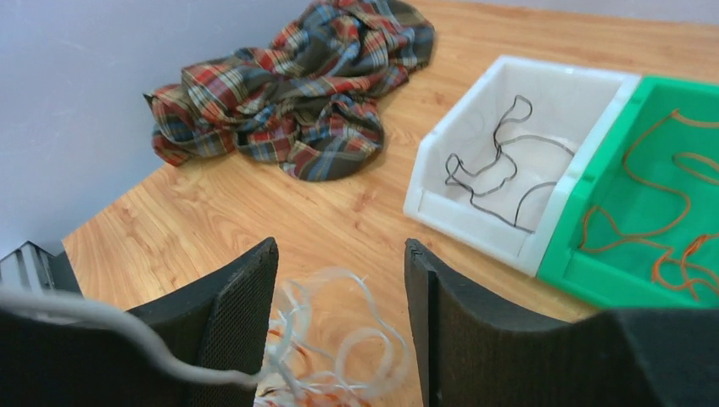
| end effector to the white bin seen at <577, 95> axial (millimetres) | 201 |
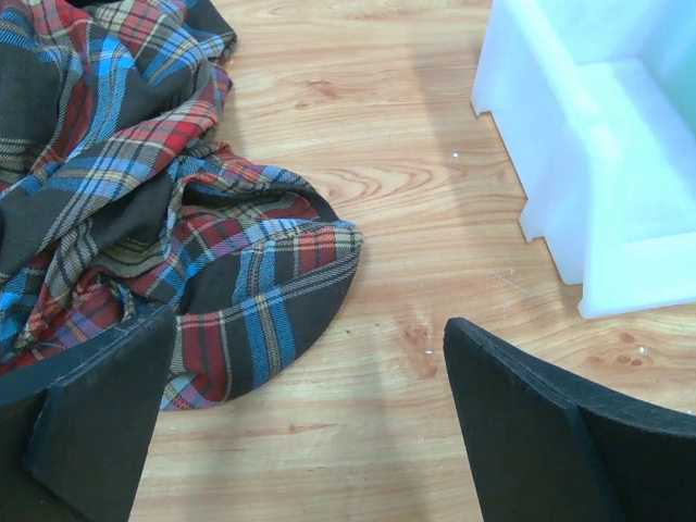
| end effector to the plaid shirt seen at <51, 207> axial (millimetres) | 54 |
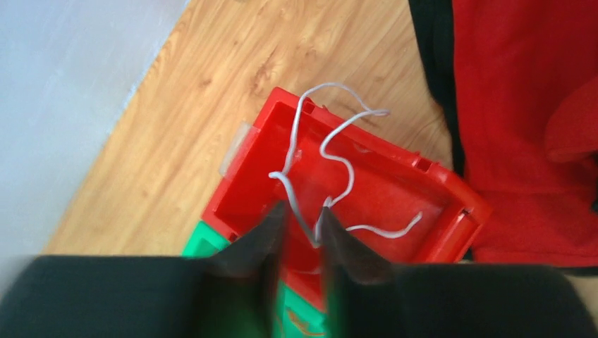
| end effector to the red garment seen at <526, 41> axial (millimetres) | 148 |
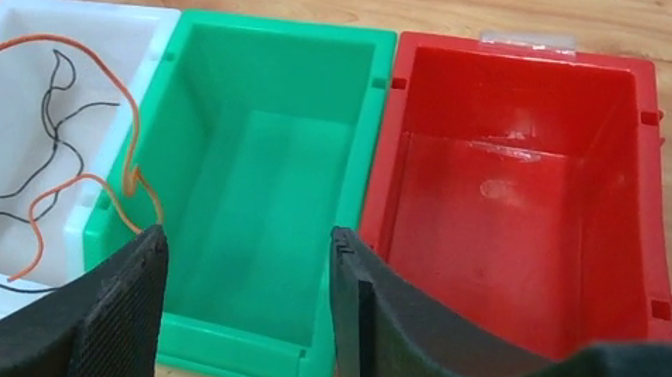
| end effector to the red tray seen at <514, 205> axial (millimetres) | 118 |
